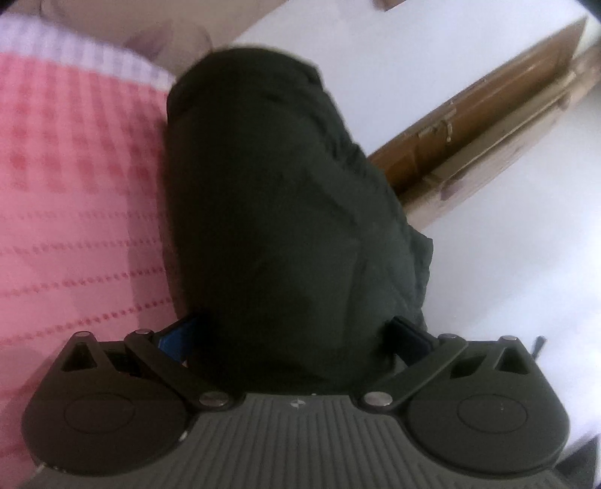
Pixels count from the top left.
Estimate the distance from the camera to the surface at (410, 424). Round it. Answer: 5 cm
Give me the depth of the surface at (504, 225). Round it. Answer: 125 cm
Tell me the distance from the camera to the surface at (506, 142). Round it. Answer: 94 cm
